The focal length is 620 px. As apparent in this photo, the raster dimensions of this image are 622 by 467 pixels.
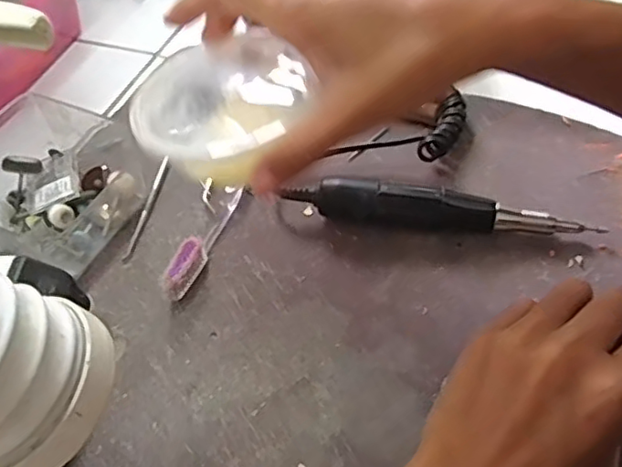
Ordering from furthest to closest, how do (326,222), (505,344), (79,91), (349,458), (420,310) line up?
(79,91) > (326,222) > (420,310) > (349,458) > (505,344)

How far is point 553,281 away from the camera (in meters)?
0.354

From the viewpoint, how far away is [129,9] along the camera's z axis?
0.572 meters

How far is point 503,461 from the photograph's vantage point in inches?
9.75

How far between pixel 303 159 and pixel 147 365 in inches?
5.93

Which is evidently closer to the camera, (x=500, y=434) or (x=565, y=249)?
(x=500, y=434)

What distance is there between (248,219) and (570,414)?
227 millimetres

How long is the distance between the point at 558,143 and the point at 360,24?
0.721 feet

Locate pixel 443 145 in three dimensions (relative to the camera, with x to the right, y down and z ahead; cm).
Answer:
(8.8, -5.9, 41.0)

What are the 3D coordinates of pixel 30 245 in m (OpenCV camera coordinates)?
(-0.178, 0.008, 0.392)

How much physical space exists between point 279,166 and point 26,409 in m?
0.143

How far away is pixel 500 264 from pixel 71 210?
26.9 cm

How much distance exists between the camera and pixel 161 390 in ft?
1.091

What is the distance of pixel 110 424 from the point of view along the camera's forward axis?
32.4cm

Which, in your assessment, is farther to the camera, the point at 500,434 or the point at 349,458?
the point at 349,458

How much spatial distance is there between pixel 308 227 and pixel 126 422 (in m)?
0.154

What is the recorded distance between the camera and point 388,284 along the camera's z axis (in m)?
0.361

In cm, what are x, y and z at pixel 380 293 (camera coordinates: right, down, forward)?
(4.0, 3.5, 35.8)

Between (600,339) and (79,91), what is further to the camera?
(79,91)

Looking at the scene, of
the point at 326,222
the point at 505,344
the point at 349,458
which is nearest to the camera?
the point at 505,344

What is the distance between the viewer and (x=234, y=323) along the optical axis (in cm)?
35.4

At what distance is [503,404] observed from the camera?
0.255 m

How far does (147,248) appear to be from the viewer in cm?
39.3
